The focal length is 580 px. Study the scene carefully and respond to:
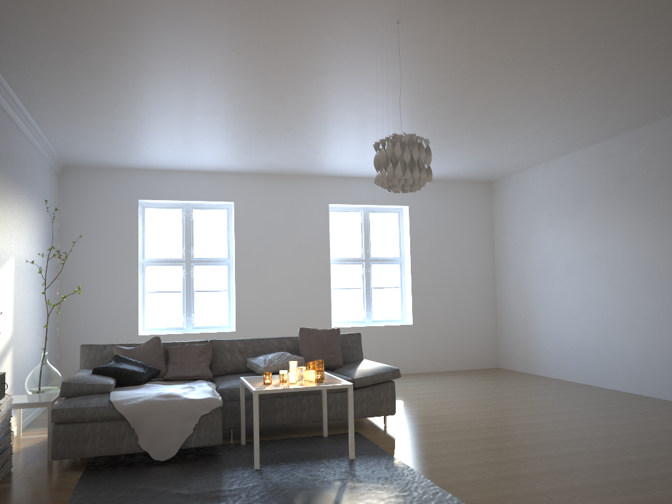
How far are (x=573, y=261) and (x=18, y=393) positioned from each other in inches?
241

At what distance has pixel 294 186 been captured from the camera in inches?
314

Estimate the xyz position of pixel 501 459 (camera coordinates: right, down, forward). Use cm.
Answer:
(109, 131, 384)

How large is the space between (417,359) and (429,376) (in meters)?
0.44

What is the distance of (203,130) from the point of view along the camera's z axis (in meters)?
5.79

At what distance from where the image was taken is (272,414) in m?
4.59

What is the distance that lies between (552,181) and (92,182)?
5812mm

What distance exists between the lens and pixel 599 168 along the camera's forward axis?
665 cm

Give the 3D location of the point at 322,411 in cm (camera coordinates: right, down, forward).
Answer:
(-11, 119, 459)

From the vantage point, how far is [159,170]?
748cm

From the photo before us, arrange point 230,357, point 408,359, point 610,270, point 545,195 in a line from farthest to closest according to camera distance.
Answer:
point 408,359, point 545,195, point 610,270, point 230,357

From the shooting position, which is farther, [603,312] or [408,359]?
[408,359]

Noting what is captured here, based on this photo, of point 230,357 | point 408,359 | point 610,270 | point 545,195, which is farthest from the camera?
point 408,359

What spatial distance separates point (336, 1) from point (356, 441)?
119 inches

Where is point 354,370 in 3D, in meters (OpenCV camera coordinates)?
(0.16, 0.96, 5.09)

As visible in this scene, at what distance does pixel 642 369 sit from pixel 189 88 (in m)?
5.23

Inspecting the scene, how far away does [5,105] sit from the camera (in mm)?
4668

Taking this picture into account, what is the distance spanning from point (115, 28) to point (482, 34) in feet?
7.66

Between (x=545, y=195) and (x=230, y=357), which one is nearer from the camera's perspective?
(x=230, y=357)

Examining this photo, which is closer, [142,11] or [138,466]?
[142,11]

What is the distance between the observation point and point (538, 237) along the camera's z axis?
774 cm

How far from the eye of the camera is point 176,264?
768cm

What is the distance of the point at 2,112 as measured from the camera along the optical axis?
15.4 ft
